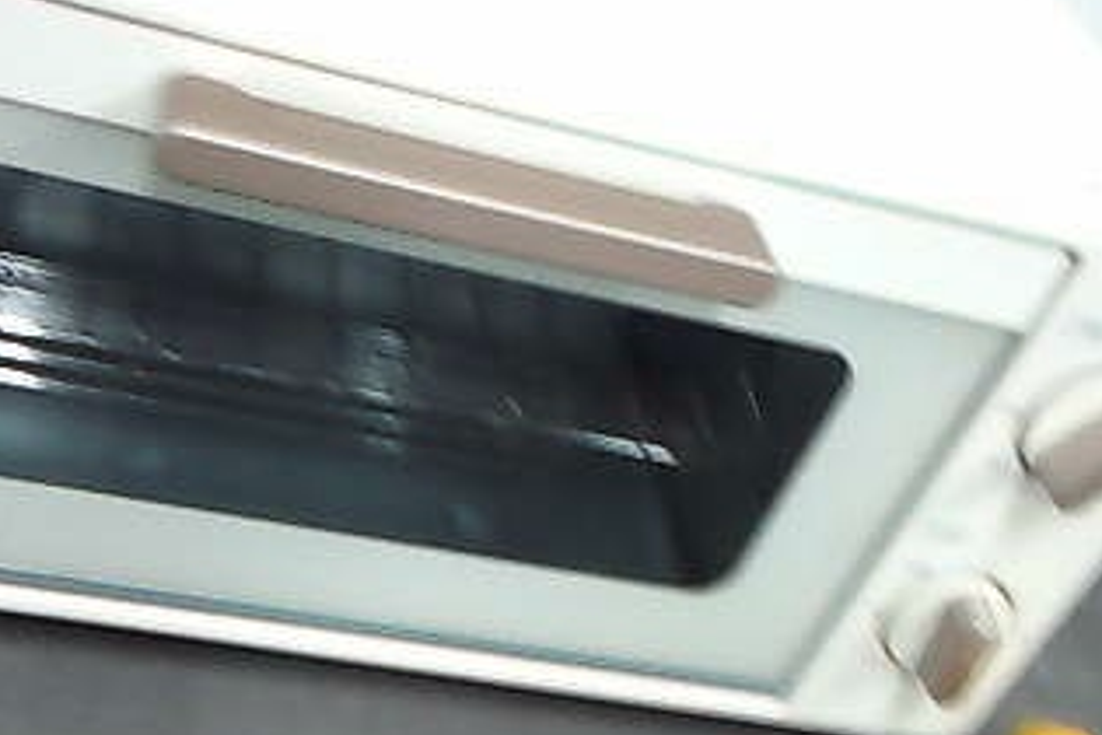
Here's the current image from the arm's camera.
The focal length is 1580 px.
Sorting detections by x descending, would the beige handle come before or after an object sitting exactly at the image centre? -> after
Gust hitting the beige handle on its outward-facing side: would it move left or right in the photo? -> right
